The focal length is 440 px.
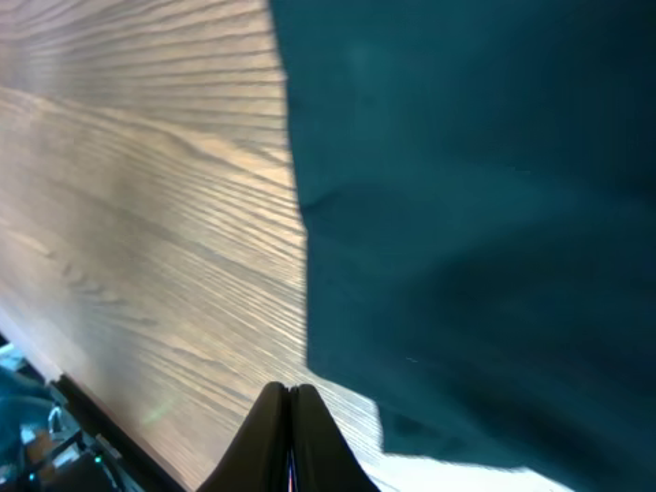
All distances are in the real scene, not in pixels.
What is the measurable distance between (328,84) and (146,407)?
37.6 cm

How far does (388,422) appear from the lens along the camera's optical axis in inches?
9.16

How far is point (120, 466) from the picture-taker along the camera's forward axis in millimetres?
450

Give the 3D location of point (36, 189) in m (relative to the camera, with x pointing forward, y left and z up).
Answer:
(0.408, 0.286, 0.056)

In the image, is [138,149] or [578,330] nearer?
[578,330]

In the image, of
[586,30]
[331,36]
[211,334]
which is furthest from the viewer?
[211,334]

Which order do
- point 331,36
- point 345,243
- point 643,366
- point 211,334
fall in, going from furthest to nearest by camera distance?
point 211,334
point 345,243
point 331,36
point 643,366

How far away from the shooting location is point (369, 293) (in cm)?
21.1

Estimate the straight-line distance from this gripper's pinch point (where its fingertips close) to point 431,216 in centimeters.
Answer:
10.9

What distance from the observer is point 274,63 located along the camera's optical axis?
198 millimetres

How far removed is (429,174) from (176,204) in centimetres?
17.1

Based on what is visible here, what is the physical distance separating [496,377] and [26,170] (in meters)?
0.442

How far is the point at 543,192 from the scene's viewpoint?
0.154 meters

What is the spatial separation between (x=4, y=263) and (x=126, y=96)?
0.436m

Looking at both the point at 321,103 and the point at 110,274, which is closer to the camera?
the point at 321,103

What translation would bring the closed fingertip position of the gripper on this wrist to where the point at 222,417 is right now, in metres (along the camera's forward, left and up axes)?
(0.246, 0.074, -0.100)

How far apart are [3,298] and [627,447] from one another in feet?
2.451

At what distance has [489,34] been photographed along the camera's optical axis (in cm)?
14.6

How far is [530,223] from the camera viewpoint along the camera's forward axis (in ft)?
0.524

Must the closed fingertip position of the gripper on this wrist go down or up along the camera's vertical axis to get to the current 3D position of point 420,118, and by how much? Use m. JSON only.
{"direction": "up", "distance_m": 0.082}

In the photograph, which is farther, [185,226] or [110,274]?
[110,274]

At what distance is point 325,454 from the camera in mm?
62

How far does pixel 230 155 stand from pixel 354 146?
0.078 m

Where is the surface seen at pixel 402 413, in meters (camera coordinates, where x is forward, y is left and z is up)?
(0.224, -0.036, -0.083)

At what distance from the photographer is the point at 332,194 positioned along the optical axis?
20.4 centimetres

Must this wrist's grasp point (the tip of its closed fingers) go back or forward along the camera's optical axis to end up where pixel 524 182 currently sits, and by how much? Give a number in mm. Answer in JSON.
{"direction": "forward", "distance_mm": 61}

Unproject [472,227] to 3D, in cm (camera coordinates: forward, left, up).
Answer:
(17.2, -5.4, 0.7)
